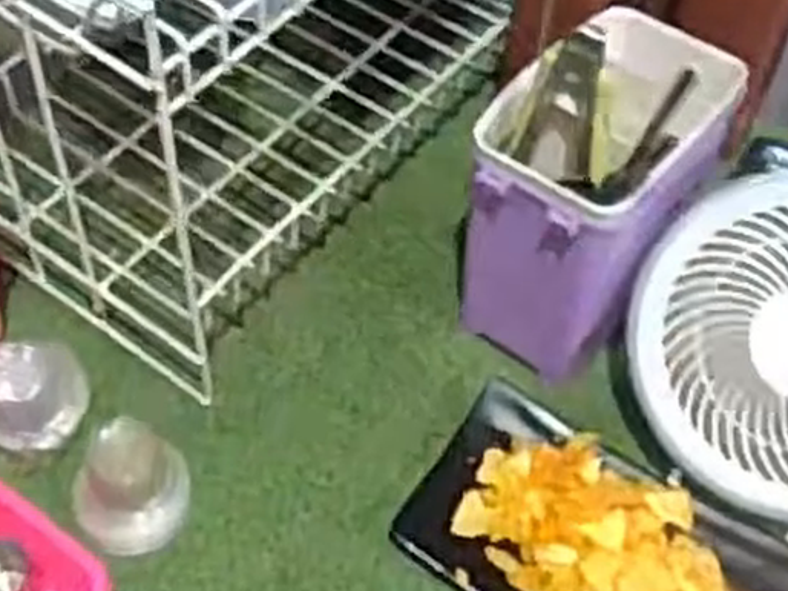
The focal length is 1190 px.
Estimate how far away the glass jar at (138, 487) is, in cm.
66.1
